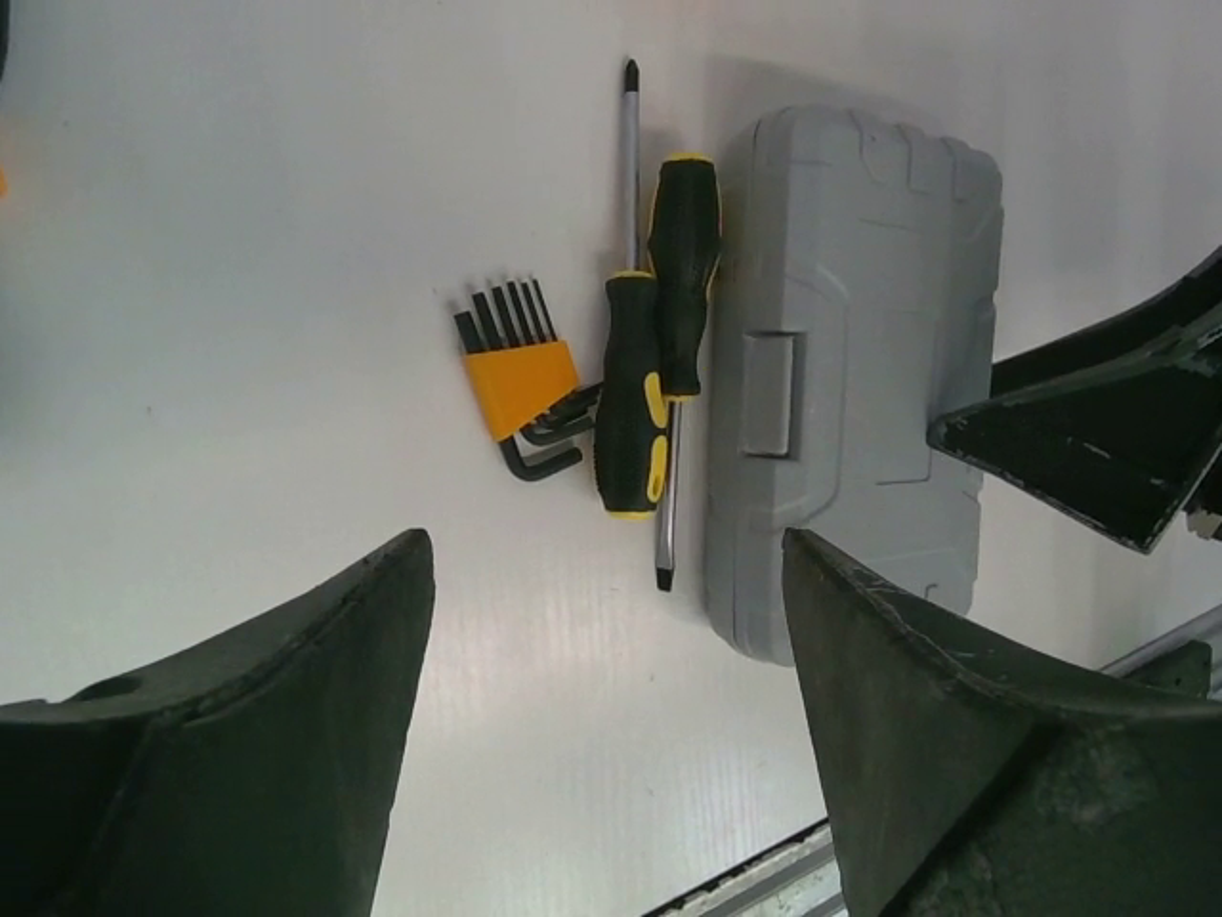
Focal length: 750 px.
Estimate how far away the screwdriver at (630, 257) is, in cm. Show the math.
Physical size ~ 15.7 cm
Edge pixels: (630, 62), (630, 518)
Apparent size = 518 - 62 = 456 px
Distance from the camera = focal length * physical size / apparent size = 750 * 15.7 / 456 = 25.8 cm
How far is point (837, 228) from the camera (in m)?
0.26
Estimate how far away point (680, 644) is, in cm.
29.5
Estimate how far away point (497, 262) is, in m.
0.24
